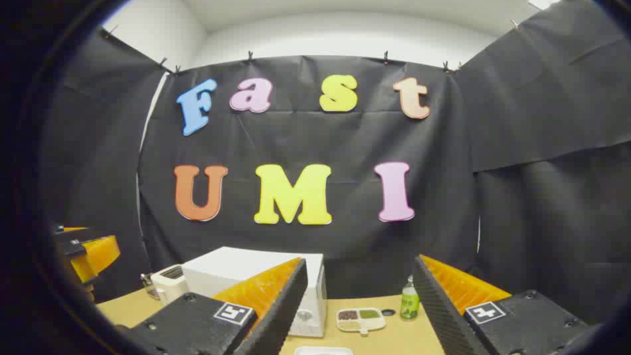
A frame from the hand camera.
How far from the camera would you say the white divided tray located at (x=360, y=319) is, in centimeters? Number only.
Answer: 56.8
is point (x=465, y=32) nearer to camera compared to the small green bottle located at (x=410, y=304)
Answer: no
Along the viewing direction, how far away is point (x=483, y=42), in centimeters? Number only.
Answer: 128.6
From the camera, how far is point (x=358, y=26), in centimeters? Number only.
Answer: 132.7
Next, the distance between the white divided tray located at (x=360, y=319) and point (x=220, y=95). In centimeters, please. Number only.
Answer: 130.0
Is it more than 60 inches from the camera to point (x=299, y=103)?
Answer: no
